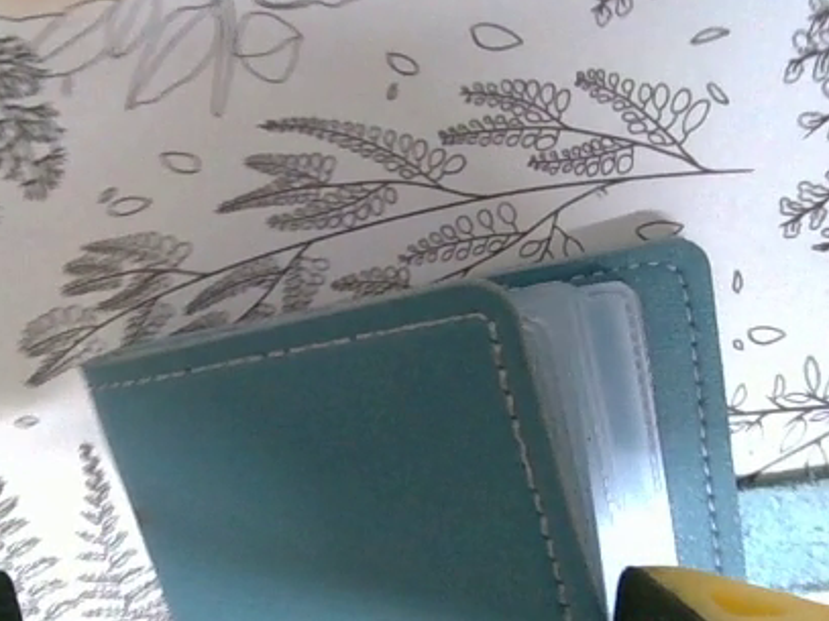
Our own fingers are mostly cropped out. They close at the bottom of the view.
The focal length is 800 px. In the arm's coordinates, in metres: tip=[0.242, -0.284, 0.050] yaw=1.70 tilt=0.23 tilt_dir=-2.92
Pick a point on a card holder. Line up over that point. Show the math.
Card holder: at (353, 522)
Where the gripper would land: (314, 570)
Gap right in the picture: about 0.005 m
Gap up in the picture: about 0.007 m
Picture right, in the arm's axes = (cos(yaw), sin(yaw)) = (cos(1.70), sin(1.70)) = (-0.129, 0.992)
Picture up, in the arm's axes = (-sin(yaw), cos(yaw)) = (-0.992, -0.129)
Move = gap right * picture right + gap up * picture up = 0.005 * (-0.129, 0.992) + 0.007 * (-0.992, -0.129) = (-0.008, 0.004) m
Goal = tip + move = (0.242, -0.284) + (-0.008, 0.004) = (0.234, -0.280) m
Length of the move = sqrt((-0.008)^2 + 0.004^2) = 0.009 m
Lined up before moving (within 0.02 m)? 0.009 < 0.02, so yes
